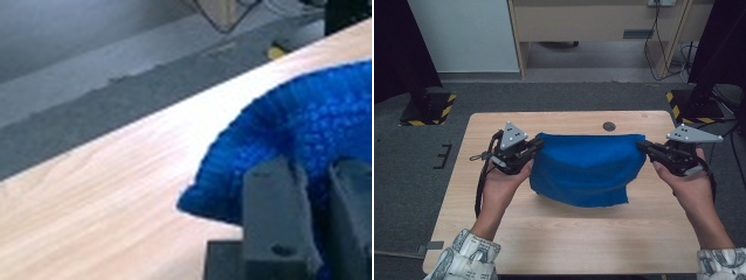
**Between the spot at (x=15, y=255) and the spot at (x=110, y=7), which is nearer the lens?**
spot at (x=15, y=255)

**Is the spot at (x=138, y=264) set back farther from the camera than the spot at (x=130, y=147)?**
Nope

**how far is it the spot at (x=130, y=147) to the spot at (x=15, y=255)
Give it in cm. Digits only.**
13.1

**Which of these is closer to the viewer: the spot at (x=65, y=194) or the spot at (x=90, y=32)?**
spot at (x=65, y=194)

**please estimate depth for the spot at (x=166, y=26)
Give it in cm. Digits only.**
188.6

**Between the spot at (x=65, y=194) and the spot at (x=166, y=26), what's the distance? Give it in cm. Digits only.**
146.2

